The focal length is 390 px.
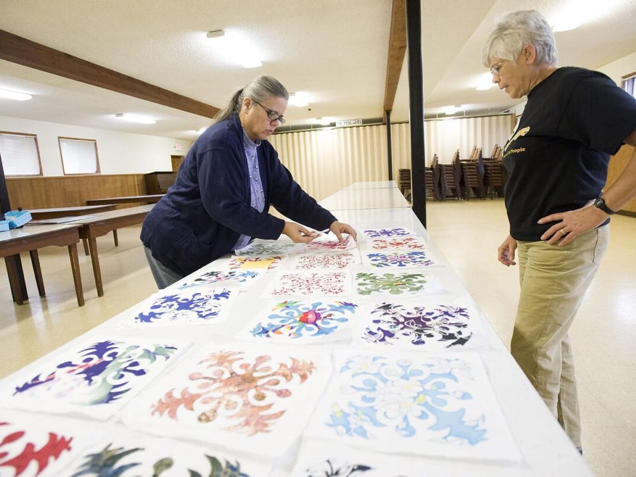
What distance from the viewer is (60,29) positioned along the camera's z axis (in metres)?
3.85

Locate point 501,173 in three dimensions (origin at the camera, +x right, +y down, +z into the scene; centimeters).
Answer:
(494, -174, 1039)

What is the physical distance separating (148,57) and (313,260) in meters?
4.64

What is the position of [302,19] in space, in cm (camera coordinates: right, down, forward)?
(-16, -228, 400)

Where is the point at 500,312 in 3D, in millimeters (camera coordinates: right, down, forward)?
(1325, 533, 2798)

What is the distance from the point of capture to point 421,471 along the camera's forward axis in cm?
45

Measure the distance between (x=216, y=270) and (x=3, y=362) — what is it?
223 centimetres

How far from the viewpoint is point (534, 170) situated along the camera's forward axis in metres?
1.19

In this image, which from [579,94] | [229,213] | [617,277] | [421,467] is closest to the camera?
[421,467]

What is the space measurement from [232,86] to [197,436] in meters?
6.84

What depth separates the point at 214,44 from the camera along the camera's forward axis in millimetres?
4540

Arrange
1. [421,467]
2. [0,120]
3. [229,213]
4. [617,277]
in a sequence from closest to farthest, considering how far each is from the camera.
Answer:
[421,467] → [229,213] → [617,277] → [0,120]

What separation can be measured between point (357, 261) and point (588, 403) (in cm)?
128

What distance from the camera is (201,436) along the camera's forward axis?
1.72ft

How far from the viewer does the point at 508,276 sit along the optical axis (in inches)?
141

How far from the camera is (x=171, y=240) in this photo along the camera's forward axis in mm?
1561

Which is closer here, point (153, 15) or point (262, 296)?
point (262, 296)

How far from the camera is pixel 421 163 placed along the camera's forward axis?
2860 millimetres

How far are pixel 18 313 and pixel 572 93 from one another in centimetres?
443

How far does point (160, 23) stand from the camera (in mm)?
3850

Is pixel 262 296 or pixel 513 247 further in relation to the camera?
pixel 513 247

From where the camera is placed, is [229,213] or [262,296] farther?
[229,213]

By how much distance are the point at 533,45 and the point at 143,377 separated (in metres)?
1.36
